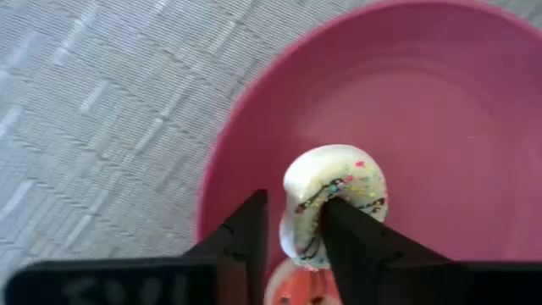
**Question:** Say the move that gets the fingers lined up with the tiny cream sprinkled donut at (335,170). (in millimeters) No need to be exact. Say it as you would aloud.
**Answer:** Right eleven millimetres, up eighteen millimetres

